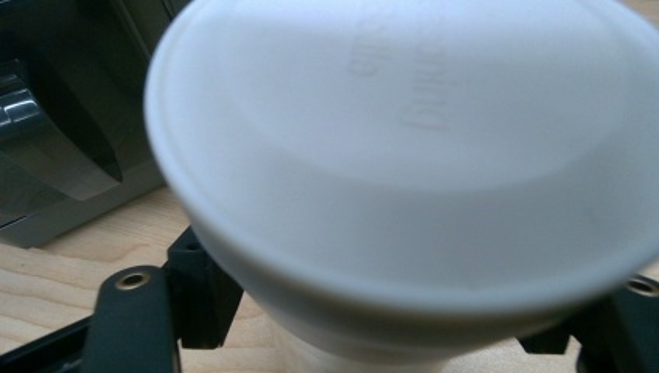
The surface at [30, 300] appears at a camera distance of 0.160 metres.
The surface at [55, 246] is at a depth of 0.176 metres.
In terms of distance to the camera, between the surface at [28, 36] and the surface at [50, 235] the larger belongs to the surface at [50, 235].
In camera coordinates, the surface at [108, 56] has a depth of 0.142 metres.
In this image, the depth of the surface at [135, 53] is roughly 0.146 metres.
